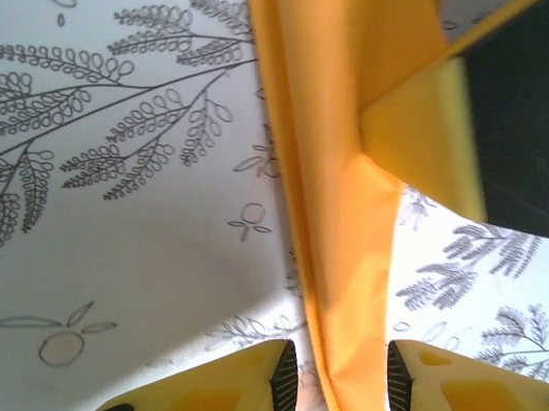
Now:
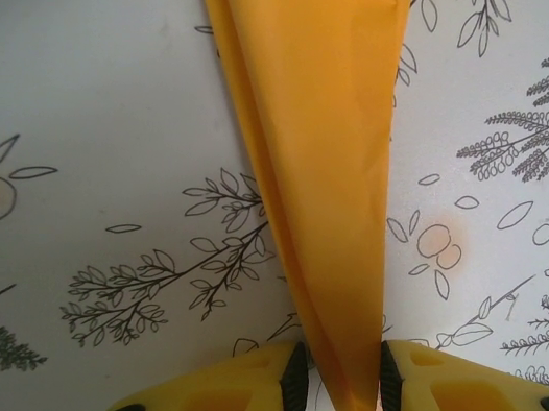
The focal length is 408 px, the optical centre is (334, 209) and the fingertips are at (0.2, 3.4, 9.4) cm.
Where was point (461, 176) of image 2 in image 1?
[398, 309]
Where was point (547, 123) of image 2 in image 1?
[456, 270]
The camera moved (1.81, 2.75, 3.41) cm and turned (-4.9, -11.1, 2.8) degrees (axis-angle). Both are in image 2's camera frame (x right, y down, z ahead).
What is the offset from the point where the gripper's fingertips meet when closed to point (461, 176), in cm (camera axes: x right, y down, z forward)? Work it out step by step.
Match in image 1: (398, 309)
Lens distortion: small
Corrected for the turn = (398, 309) rotated by (4.9, 11.1, -2.8) degrees = (485, 271)
Disparity in y = 271 - 176 = 95 px
Pixels from centre = 271 - 209 = 62 px
Depth = (focal length · move down - pixels from centre · move ahead) / disparity = (408 · 2.75 - 62 · 3.41) / 95 = (1122 - 211.42) / 95 = 910.58 / 95 = 9.6 cm
Right of the camera = (x - centre x) · depth / focal length = (461 - 334) · 9.6 / 408 = 3.0 cm
Down from the camera = (y - centre y) · depth / focal length = (176 - 209) · 9.6 / 408 = -0.8 cm
From the fingertips = (right, down, depth) - fingertips = (3.0, -0.8, 9.6) - (0.2, 3.4, 9.4) = (2.8, -4.2, 0.2) cm
Is that point where the fingertips would close? no
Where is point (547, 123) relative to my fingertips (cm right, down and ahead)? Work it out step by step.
Match in image 1: (456, 270)
Lens distortion: small
Corrected for the turn = (456, 270) rotated by (4.9, 11.1, -2.8) degrees = (549, 230)
Disparity in y = 230 - 123 = 107 px
Pixels from centre = 230 - 209 = 21 px
Depth = (focal length · move down - pixels from centre · move ahead) / disparity = (408 · 2.75 - 21 · 3.41) / 107 = (1122 - 71.61) / 107 = 1050.39 / 107 = 9.8 cm
Right of the camera = (x - centre x) · depth / focal length = (547 - 334) · 9.8 / 408 = 5.1 cm
Down from the camera = (y - centre y) · depth / focal length = (123 - 209) · 9.8 / 408 = -2.1 cm
From the fingertips = (right, down, depth) - fingertips = (5.1, -2.1, 9.8) - (0.2, 3.4, 9.4) = (4.9, -5.5, 0.4) cm
Is that point where the fingertips would close? no
